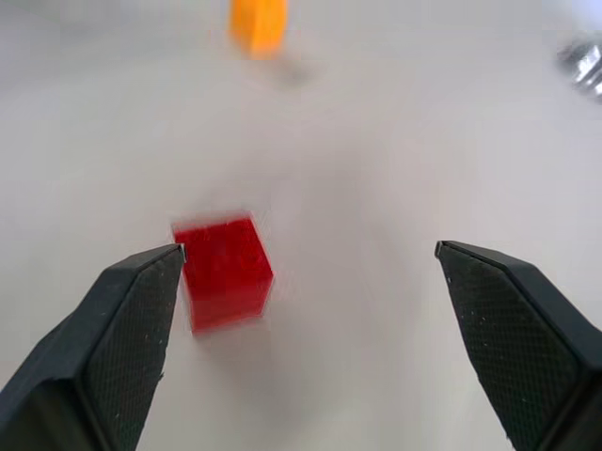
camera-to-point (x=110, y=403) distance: 6.1 cm
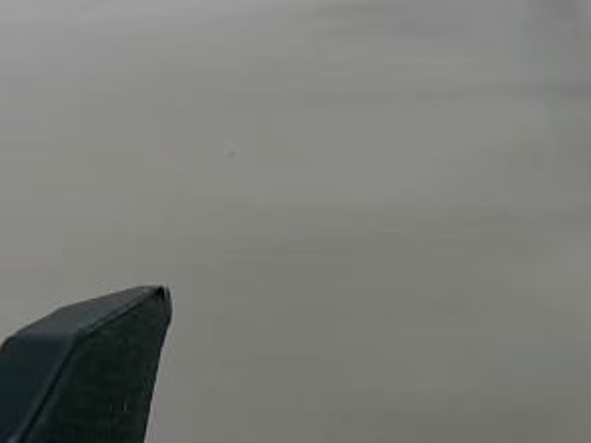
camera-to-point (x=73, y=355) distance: 7.5 cm
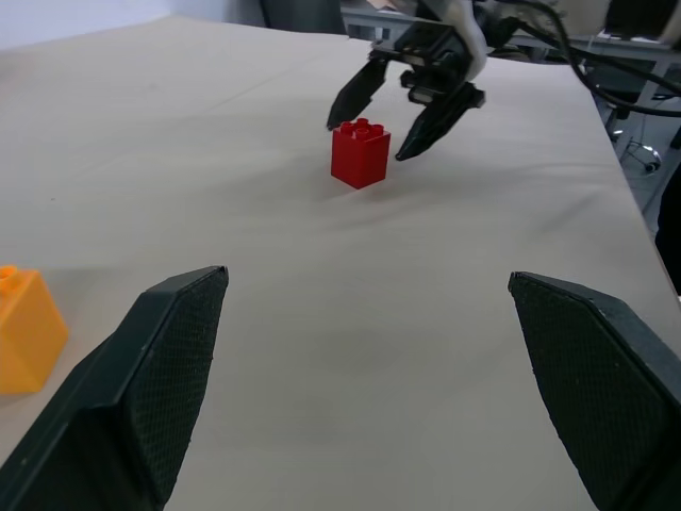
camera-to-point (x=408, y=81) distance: 30.3 cm
